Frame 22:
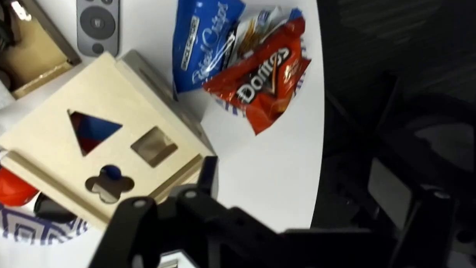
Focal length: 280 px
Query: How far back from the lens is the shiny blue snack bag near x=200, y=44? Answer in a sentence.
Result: Its depth is about 321 mm.
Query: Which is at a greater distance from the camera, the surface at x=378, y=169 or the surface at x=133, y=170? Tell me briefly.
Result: Looks like the surface at x=133, y=170.
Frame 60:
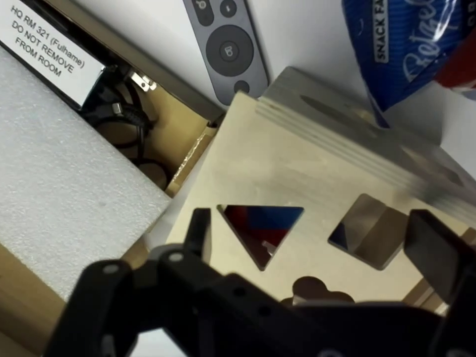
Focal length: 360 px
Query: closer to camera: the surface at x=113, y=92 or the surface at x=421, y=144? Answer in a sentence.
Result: The surface at x=421, y=144 is the nearer one.
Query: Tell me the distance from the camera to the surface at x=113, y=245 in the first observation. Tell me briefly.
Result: Somewhere near 87 mm.
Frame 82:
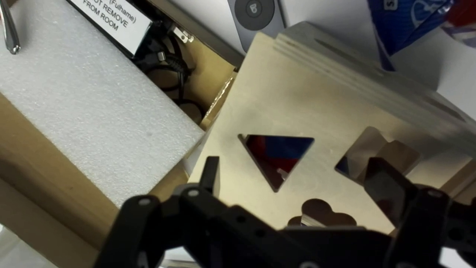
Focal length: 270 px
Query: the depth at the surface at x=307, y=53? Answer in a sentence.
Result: It's 137 mm away.
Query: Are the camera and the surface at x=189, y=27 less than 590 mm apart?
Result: yes
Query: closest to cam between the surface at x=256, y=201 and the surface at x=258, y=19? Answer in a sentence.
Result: The surface at x=256, y=201 is nearer the lens.
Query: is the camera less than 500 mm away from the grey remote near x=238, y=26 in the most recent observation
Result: yes
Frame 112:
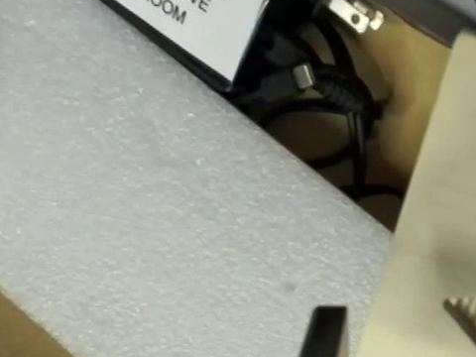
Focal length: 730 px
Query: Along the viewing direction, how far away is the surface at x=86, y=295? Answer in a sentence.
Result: Its depth is about 303 mm.
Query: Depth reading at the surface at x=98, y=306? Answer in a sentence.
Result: I'd say 301 mm.
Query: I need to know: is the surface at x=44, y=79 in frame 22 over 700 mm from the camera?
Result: no
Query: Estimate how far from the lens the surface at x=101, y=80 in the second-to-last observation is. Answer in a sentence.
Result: Its depth is about 281 mm.
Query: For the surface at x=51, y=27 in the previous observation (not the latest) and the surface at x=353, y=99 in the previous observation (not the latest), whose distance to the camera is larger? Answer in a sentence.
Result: That's the surface at x=51, y=27 in the previous observation (not the latest).
